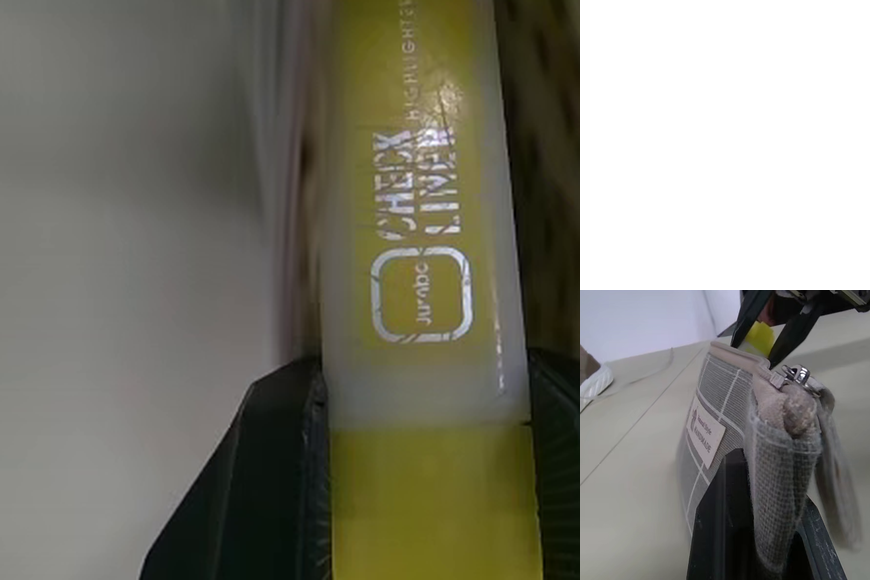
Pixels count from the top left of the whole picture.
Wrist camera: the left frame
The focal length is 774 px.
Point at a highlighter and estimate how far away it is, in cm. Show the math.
Pixel: (418, 218)
Endpoints: (321, 307), (520, 300)
Span in pixels = √((520 - 321)² + (307 - 300)²) = 199 px
Physical span ≈ 2.4 cm
Depth = focal length · physical span / span in pixels = 774 · 2.4 / 199 = 9.3 cm
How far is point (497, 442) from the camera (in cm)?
9.1
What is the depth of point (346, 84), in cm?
10.1
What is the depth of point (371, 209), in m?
0.097
